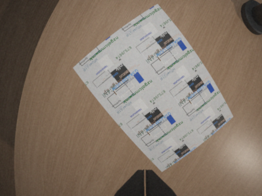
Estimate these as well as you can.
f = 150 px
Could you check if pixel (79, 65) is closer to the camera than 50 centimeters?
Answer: Yes.
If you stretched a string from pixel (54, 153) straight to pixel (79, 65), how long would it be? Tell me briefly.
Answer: Straight-line distance, pixel (54, 153) to pixel (79, 65): 0.216 meters.
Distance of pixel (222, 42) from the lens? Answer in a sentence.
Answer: Pixel (222, 42) is at a depth of 0.263 meters.
